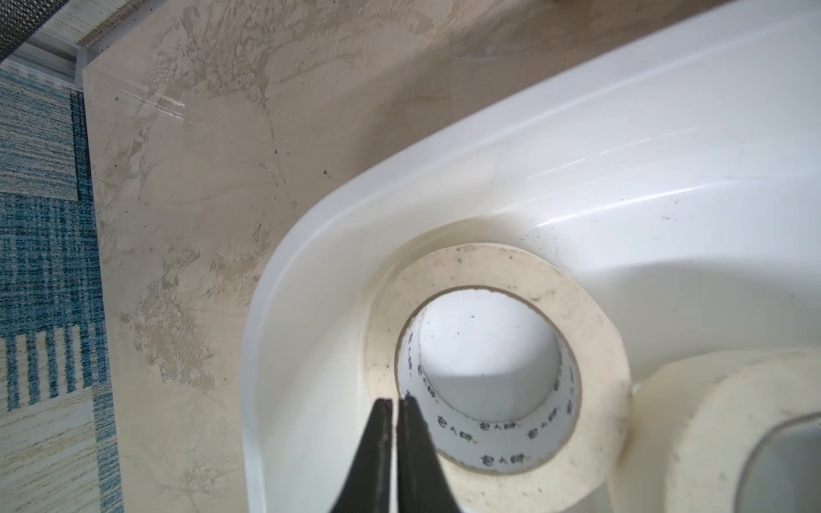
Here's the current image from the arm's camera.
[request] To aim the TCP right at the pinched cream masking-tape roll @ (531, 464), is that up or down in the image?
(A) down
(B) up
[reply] (A)
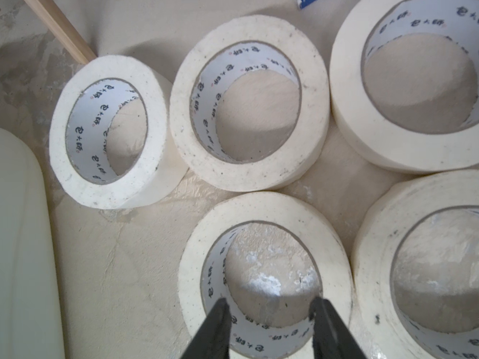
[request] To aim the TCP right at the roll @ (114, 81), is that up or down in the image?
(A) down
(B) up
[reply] (B)
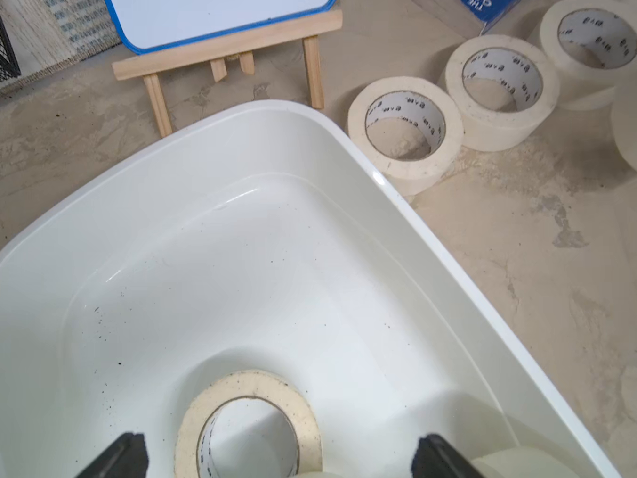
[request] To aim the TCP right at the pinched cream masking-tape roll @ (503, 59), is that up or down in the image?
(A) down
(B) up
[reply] (B)
